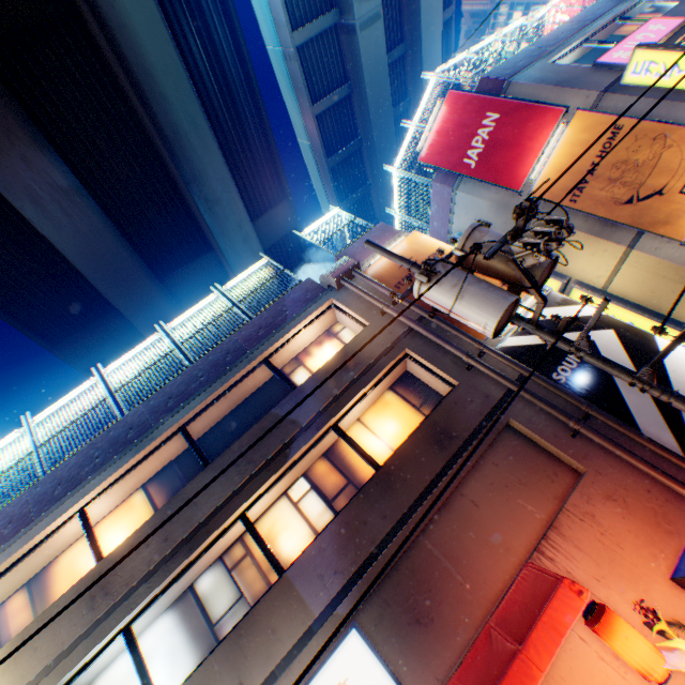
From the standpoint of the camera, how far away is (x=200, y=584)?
7.63 metres

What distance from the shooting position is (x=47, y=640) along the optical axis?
6.58m

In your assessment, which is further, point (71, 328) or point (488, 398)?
point (71, 328)

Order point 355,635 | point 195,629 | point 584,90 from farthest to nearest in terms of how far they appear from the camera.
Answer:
point 584,90 > point 195,629 > point 355,635

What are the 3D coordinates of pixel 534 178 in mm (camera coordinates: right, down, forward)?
(6363, -5441, 11344)

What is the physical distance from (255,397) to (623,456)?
8882 millimetres

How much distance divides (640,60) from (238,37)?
703 inches

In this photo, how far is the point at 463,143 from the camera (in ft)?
41.5

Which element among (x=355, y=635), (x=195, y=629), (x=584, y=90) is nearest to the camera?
(x=355, y=635)

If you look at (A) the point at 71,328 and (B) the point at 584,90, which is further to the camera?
(A) the point at 71,328

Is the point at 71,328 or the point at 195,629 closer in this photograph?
the point at 195,629

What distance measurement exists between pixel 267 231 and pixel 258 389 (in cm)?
1740

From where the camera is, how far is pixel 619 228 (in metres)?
10.2

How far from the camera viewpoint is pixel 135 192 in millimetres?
18156

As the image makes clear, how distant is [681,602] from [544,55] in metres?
16.7

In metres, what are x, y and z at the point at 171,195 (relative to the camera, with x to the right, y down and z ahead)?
(-9.70, -8.37, 19.47)

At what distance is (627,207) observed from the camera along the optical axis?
32.4 ft

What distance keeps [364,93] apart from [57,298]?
2166cm

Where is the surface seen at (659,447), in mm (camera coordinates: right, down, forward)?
(6055, 2012, 6535)

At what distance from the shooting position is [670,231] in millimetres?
9328

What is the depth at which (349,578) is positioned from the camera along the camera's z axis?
640cm

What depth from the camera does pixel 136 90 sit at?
584 inches

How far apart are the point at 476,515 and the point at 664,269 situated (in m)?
8.93
